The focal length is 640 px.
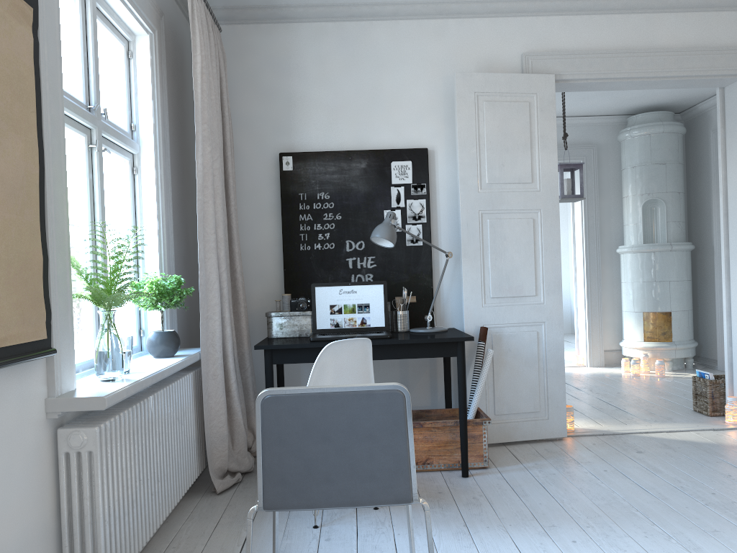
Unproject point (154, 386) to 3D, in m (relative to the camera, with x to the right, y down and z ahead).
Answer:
(-0.94, 0.43, 2.79)

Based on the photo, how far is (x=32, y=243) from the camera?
186 centimetres

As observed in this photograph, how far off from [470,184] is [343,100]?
3.23 ft

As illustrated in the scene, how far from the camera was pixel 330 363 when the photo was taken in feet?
9.24

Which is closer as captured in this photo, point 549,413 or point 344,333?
point 344,333

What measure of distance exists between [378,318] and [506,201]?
1.12 m

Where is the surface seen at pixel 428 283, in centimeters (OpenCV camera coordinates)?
(38, -3, 409)

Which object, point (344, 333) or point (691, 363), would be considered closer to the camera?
point (344, 333)

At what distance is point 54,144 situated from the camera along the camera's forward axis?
2.06m

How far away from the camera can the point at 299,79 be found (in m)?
4.11

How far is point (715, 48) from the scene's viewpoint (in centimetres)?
414

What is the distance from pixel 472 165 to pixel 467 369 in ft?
4.17

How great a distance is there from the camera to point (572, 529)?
2.68 m

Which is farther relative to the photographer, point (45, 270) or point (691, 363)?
point (691, 363)

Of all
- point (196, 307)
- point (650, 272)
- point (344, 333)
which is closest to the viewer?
point (344, 333)

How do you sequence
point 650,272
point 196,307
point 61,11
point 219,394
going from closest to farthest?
point 61,11 → point 219,394 → point 196,307 → point 650,272

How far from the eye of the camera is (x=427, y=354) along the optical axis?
3424 millimetres

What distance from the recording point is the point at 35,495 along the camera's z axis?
6.21 feet

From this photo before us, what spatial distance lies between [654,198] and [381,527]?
527 cm

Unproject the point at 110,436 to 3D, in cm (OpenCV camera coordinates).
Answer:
(-85, 49, 211)

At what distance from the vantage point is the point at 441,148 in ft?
13.6

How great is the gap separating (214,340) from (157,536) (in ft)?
3.19

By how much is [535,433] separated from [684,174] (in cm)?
419
